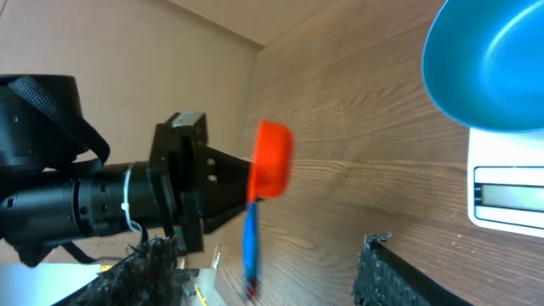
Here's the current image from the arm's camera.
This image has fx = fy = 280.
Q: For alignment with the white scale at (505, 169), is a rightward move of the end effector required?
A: yes
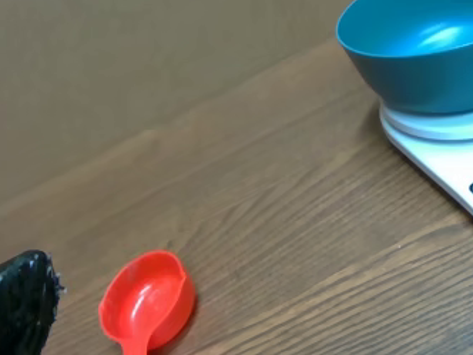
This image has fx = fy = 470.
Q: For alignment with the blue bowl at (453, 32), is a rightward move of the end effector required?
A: yes
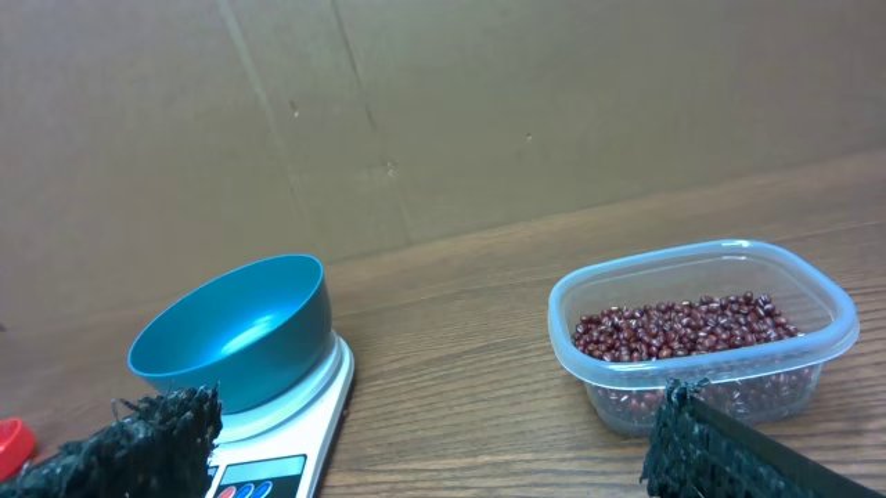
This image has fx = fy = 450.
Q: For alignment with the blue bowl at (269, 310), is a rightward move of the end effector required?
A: no
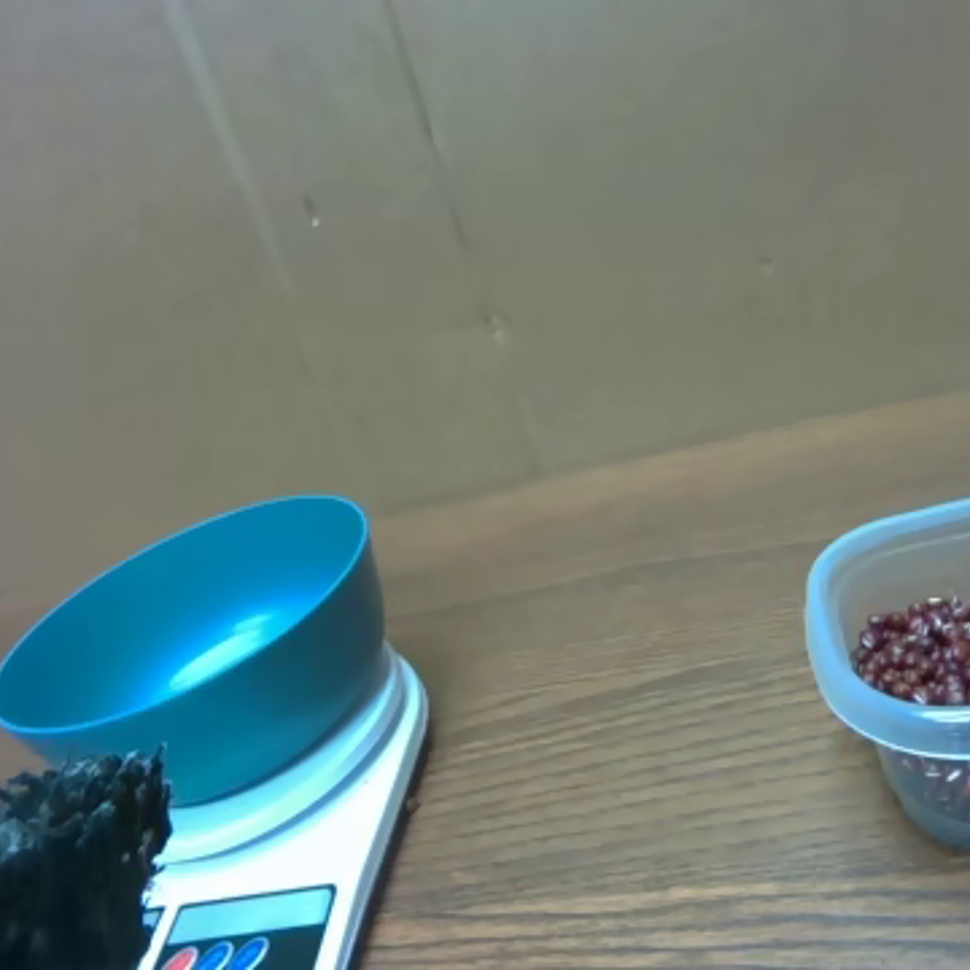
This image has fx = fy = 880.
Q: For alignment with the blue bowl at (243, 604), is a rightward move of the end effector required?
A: no
